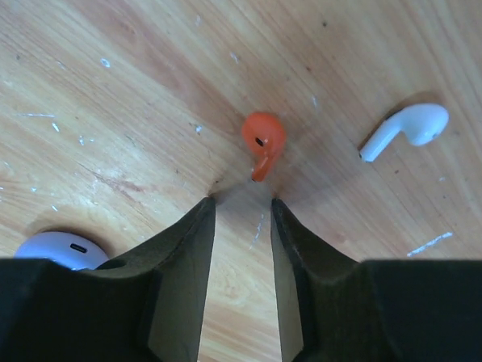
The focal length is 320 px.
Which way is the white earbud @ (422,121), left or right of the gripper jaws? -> right
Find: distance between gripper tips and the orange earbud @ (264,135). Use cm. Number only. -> 4.5
